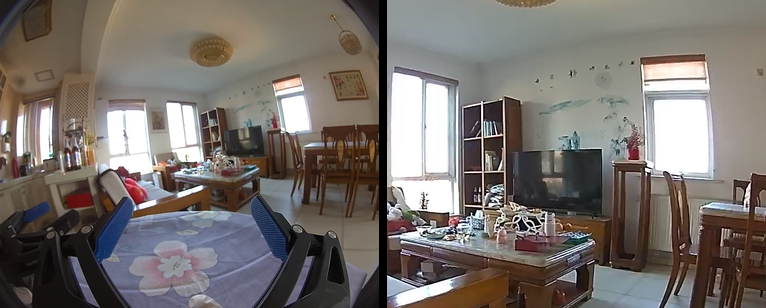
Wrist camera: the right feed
Give the depth of the spot at (x=549, y=238) relative to the camera. (Unit: centimetres) Spell it out.
=> Two hundred twelve centimetres
Depth estimate for the spot at (x=531, y=43), please. (Unit: centimetres) Spell it out.
=> Four hundred eighteen centimetres
Which one is farther, camera-wise: the distant wooden coffee table seen at (x=499, y=251) or the spot at (x=671, y=123)?
=> The spot at (x=671, y=123)
Distance between the spot at (x=682, y=154) and the distant wooden coffee table seen at (x=499, y=251) please
(Unit: centimetres) Spell it out.
=> Two hundred forty-six centimetres
What's the distance from my viewpoint to the spot at (x=682, y=154)? (Unit: centimetres) Spell it out.
=> Three hundred sixty-three centimetres
Work out how far the spot at (x=600, y=200) is from the camera's viewpoint. (Unit: centimetres) Spell it out.
=> Three hundred fifty-nine centimetres
